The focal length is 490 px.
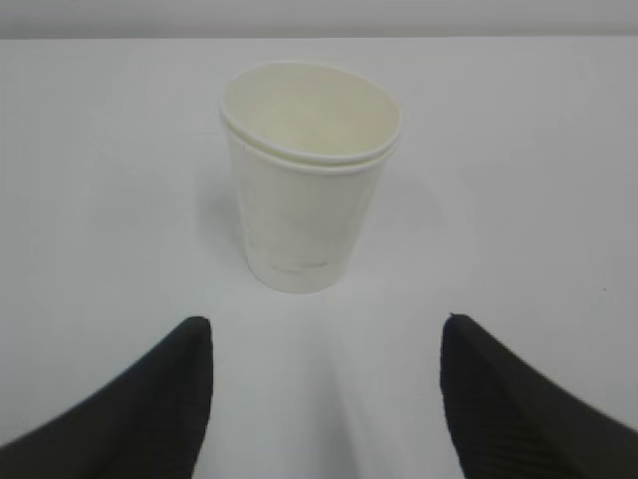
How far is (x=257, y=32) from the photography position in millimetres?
465

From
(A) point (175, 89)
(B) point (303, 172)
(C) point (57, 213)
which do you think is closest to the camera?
(B) point (303, 172)

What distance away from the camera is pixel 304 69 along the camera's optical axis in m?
0.215

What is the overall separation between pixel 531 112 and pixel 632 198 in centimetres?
10.6

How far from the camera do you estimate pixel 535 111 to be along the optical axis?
0.394 m

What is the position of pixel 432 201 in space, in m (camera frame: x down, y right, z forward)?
(-0.014, 0.070, 0.301)

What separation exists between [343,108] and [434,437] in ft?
0.468

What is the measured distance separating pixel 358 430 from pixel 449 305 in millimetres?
81

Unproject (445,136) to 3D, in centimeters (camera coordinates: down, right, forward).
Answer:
(-6.3, 9.1, 35.5)

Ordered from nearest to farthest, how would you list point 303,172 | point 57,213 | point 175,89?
1. point 303,172
2. point 57,213
3. point 175,89

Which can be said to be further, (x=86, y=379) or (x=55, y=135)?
(x=55, y=135)

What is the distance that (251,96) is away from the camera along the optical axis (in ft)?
0.686

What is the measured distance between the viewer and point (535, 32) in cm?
53.0

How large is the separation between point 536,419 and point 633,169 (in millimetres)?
338

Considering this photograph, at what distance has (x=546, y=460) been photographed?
70mm

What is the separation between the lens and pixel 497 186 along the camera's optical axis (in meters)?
0.318

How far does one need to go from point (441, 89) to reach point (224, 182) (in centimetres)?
21.1

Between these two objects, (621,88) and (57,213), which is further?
(621,88)

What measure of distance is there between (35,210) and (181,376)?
0.212m

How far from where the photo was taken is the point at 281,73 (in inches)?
8.44

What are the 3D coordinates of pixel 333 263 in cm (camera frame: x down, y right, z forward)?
(1.9, 0.7, 23.0)

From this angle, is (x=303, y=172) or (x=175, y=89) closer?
(x=303, y=172)

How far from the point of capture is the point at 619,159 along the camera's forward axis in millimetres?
355
